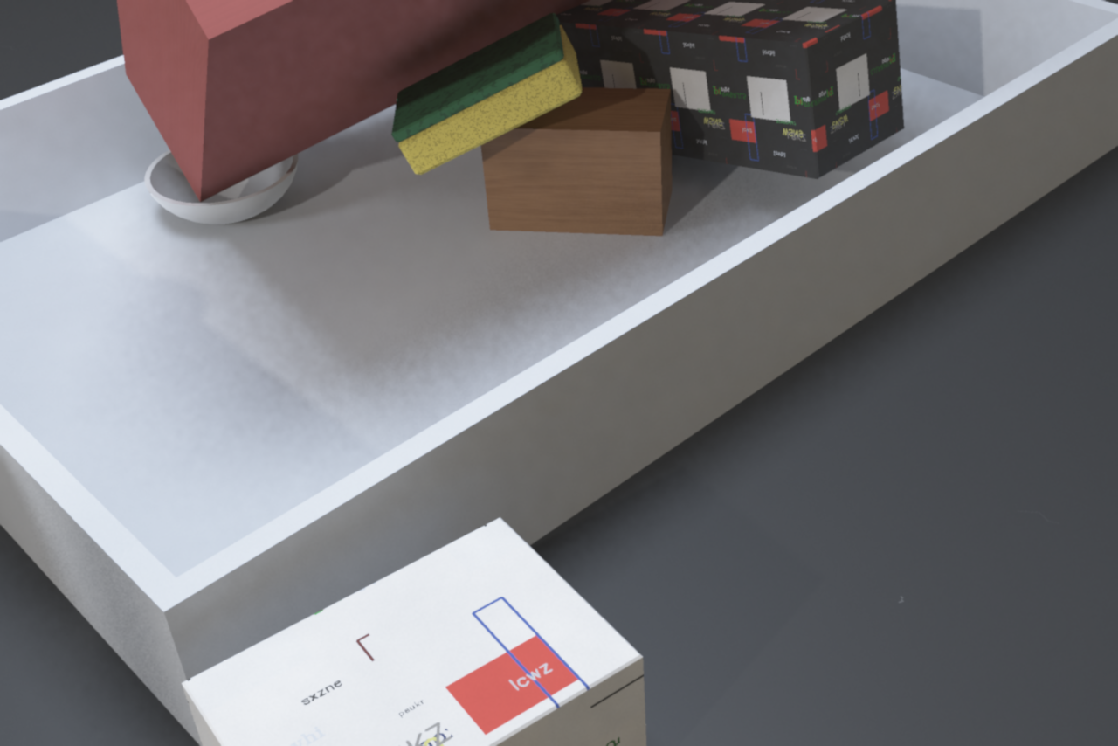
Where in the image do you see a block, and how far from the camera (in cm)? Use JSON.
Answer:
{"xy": [585, 167], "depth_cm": 72.5}

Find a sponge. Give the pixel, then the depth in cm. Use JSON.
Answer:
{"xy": [486, 94], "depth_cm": 68.5}

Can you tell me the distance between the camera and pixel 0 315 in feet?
2.369

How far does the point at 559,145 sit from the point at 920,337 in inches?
8.06

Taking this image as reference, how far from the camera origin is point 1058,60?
0.716 m

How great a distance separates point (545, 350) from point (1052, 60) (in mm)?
301

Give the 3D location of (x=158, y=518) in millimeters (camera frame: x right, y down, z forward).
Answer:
(-168, 61, 591)

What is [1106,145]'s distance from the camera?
78.4cm

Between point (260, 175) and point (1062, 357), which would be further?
point (260, 175)

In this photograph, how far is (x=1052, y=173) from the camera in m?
0.752

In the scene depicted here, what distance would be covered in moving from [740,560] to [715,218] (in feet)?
0.830

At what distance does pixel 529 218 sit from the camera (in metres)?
0.750

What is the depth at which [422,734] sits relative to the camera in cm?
41.8

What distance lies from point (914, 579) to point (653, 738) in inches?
4.91

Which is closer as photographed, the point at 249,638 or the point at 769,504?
the point at 249,638

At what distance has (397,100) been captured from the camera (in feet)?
2.399

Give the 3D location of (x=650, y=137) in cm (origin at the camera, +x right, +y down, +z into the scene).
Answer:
(4.6, -11.8, 70.8)

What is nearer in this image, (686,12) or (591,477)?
(591,477)

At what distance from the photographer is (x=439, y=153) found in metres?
0.699
